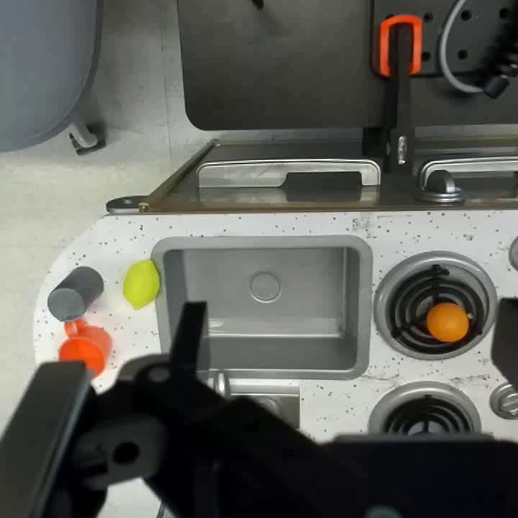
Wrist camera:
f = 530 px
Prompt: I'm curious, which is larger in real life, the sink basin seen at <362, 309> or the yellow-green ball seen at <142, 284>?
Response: The sink basin

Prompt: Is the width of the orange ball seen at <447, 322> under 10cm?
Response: Yes

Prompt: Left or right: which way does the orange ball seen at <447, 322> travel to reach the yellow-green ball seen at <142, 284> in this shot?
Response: Left

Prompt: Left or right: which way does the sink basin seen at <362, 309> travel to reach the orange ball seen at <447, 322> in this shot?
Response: Right

